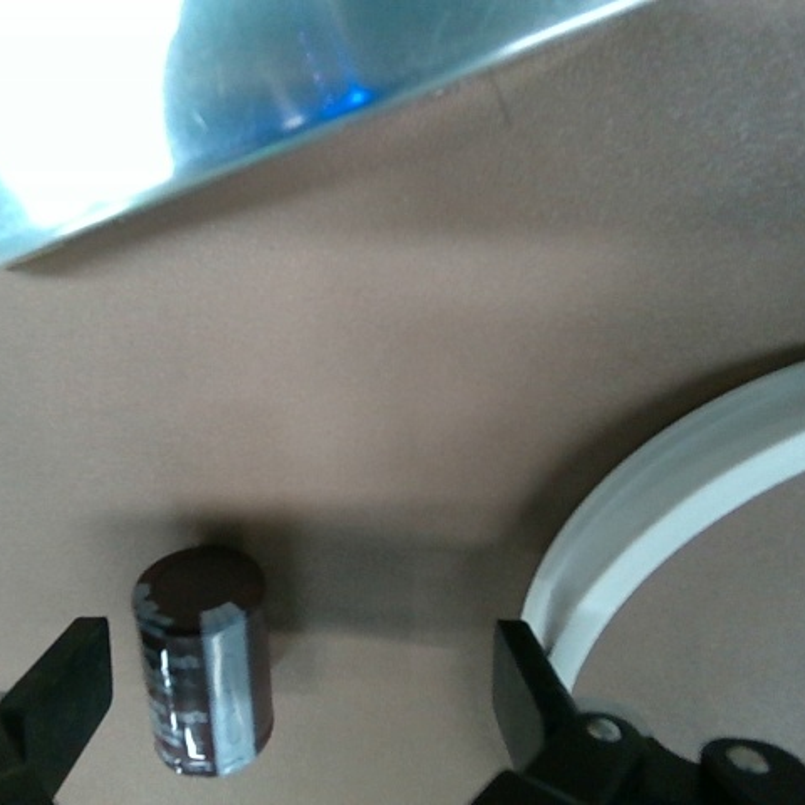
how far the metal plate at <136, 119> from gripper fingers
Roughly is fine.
13 centimetres

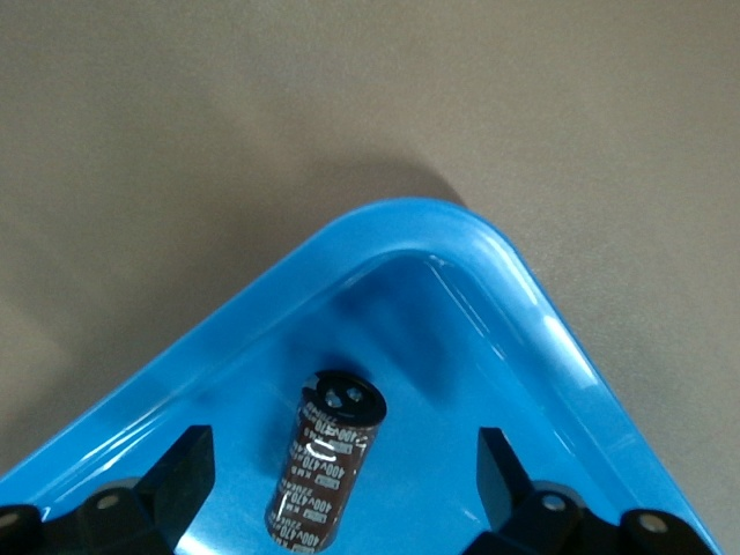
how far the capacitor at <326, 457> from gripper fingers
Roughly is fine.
2 centimetres

